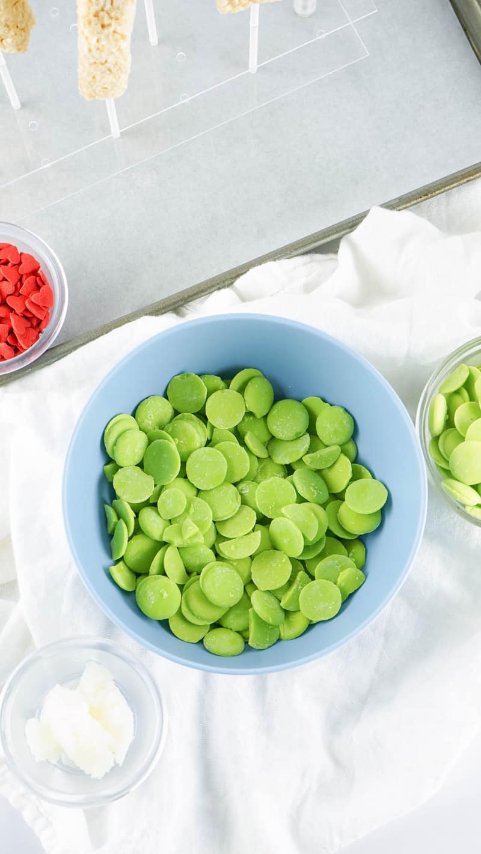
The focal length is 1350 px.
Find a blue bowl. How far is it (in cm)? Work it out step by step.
Location: (288, 378)
Endpoints: (63, 481), (422, 460)
Span in the image = √((422 - 63)² + (481 - 460)²) = 360 px
Physical span ≈ 16.5 cm
Distance from the camera = focal length × physical span / span in the image = 1350 × 16.5 / 360 = 61.9 cm
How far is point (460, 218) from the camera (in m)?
0.719
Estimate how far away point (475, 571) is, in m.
0.663
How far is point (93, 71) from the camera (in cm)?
63.4
